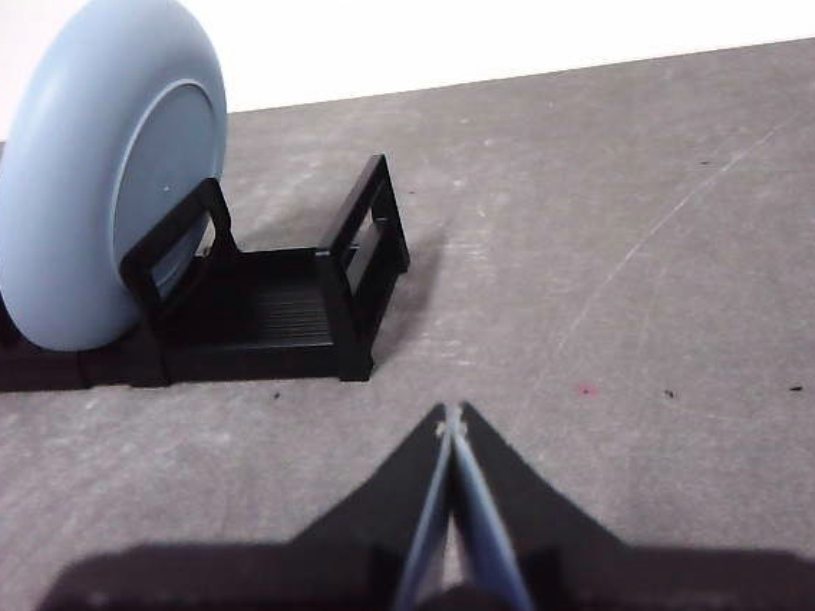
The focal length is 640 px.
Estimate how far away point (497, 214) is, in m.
0.465
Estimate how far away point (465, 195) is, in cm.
49.9
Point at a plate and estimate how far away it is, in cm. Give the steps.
Pixel: (118, 128)
Opposite edges: (14, 320), (190, 14)
Apparent size = √((190 - 14)² + (320 - 14)²) = 353 px
Physical size ≈ 17.1 cm
Distance = focal length · physical size / apparent size = 640 · 17.1 / 353 = 31.0 cm
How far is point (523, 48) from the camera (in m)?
0.730
